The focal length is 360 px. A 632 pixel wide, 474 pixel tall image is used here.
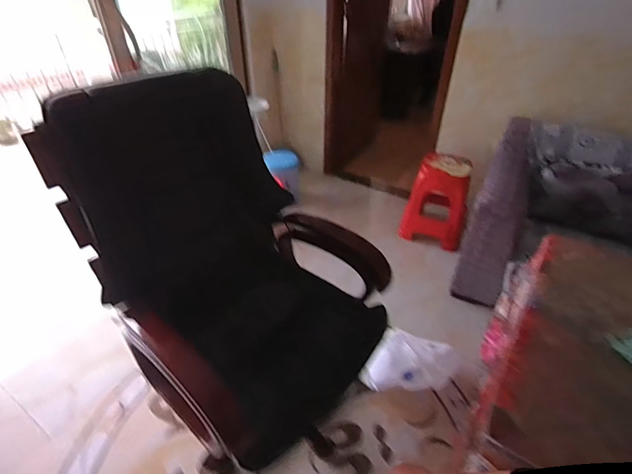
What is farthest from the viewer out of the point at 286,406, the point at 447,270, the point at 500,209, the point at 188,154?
the point at 447,270

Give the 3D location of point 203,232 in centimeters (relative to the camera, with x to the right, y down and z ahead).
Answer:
(-39.1, -1.4, 126.2)

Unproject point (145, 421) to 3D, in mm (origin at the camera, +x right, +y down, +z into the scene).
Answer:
(-656, 715, 1402)

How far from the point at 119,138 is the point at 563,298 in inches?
55.61

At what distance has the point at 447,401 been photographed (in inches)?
57.32

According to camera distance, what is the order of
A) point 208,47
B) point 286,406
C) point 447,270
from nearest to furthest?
point 286,406 < point 447,270 < point 208,47

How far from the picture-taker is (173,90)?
41.55 inches

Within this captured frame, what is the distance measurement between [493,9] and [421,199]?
1.106 m

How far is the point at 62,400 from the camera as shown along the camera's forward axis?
56.50 inches

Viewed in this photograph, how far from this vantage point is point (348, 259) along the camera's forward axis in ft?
3.927

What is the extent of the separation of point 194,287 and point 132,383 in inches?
22.94

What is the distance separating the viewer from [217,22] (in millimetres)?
2324

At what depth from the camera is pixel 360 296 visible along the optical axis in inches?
49.71

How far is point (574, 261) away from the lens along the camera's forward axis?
3.883 ft

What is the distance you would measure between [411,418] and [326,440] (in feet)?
1.179

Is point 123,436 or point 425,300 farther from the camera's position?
point 425,300

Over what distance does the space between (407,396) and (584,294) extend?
2.513 feet

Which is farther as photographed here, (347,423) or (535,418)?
(347,423)

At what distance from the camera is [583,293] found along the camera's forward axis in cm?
112.9

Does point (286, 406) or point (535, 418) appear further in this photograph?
point (286, 406)

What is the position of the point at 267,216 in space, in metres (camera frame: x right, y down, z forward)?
(-0.184, -0.078, 1.383)

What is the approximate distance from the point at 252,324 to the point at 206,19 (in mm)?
2048

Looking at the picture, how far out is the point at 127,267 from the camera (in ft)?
3.599
